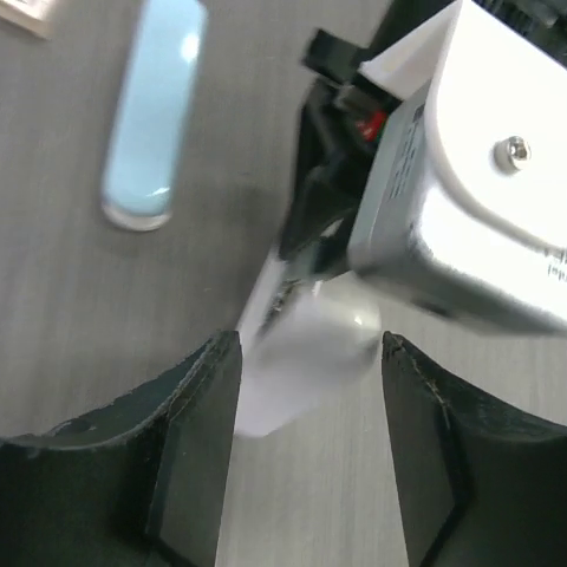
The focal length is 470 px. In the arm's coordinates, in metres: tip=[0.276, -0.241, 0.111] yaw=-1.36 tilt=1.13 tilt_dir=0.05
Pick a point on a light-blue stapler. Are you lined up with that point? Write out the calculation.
Light-blue stapler: at (155, 117)
Where the gripper would land if it went straight down: (310, 342)
Offset right in the image ≈ -0.054 m
Offset up in the image ≈ 0.102 m
Image right, in the arm's axes = (cos(yaw), sin(yaw)) = (cos(-1.36), sin(-1.36)) = (0.209, -0.978)
Image up, in the arm's axes = (-sin(yaw), cos(yaw)) = (0.978, 0.209)
Move = offset right · image right + offset up · image up = -0.054 · (0.209, -0.978) + 0.102 · (0.978, 0.209) = (0.088, 0.074) m
New position = tip + move = (0.276, -0.241) + (0.088, 0.074) = (0.364, -0.167) m
Distance to move = √(0.088² + 0.074²) = 0.115 m
Lined up (within 0.02 m)? 0.115 ≥ 0.02, so no
